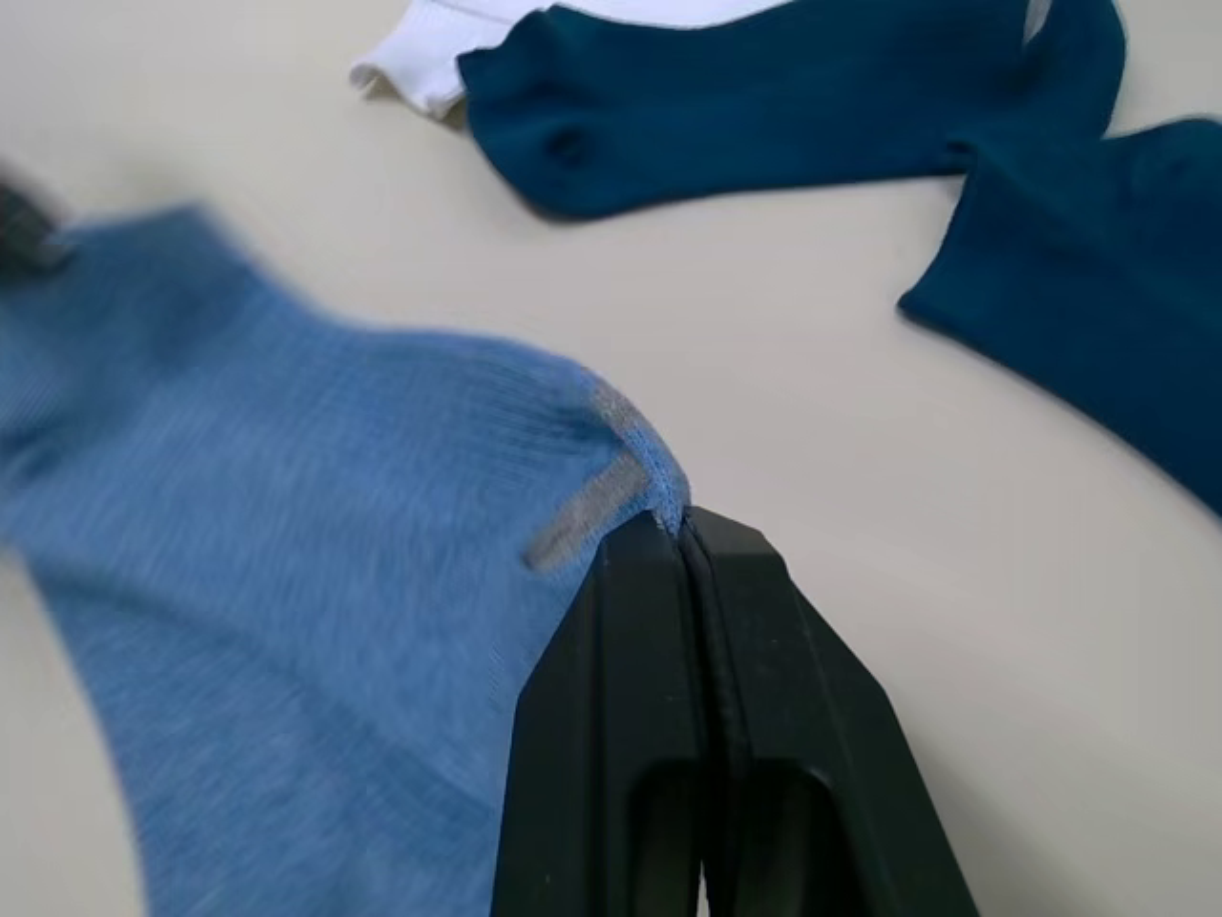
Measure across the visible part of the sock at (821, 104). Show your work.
Physical size: about 19.3 cm
Edge pixels: (468, 115), (1113, 96)
Size in pixels = sqrt((1113 - 468)^2 + (115 - 96)^2) = 645 px
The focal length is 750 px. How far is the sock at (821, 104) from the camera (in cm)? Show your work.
Depth = focal length * physical size / size in pixels = 750 * 19.3 / 645 = 22.4 cm
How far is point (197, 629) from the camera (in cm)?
17.1
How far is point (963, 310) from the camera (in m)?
0.188
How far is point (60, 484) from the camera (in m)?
0.198
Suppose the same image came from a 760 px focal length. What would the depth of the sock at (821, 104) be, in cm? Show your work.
Depth = focal length * physical size / size in pixels = 760 * 19.3 / 645 = 22.7 cm
